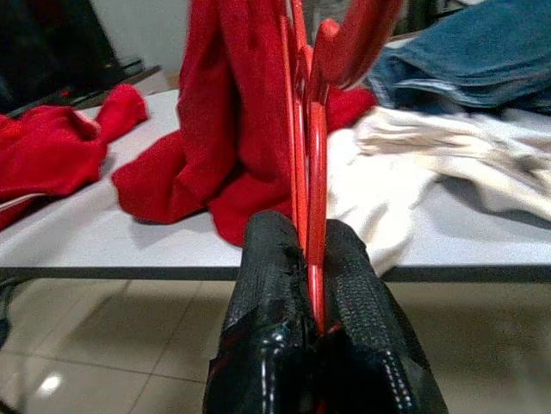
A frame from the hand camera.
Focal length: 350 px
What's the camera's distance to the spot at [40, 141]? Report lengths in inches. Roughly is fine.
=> Around 19 in.
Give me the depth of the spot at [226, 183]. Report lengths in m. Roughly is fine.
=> Around 0.31 m.
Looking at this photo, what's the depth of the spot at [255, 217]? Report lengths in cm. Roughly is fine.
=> Around 9 cm.
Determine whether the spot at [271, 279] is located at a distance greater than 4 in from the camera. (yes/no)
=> No.
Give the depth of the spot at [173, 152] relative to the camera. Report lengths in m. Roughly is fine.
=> Around 0.34 m.
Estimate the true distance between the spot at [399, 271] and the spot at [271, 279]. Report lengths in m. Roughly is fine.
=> Around 0.19 m.
